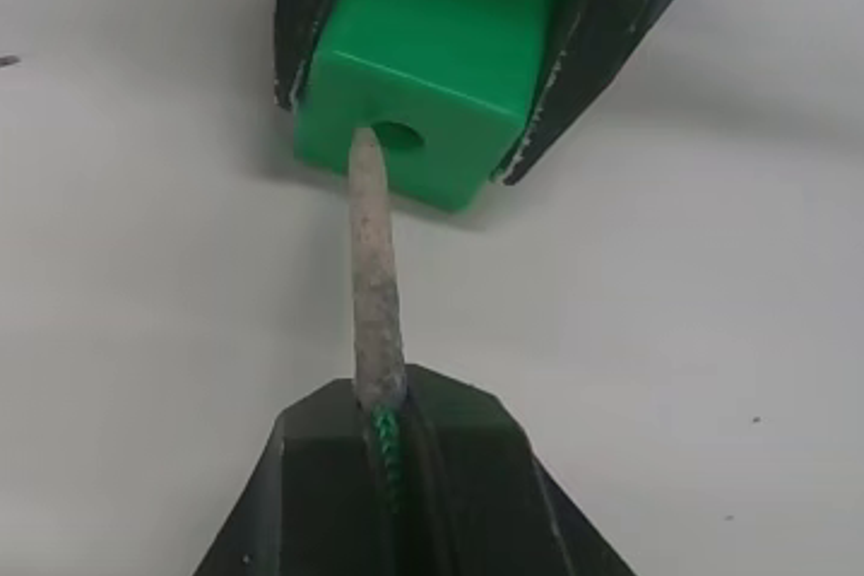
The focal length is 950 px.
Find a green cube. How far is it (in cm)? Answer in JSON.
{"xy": [429, 54], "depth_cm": 12.0}
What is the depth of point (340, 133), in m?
0.13
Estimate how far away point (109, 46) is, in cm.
15.2
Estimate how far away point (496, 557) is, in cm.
6.4
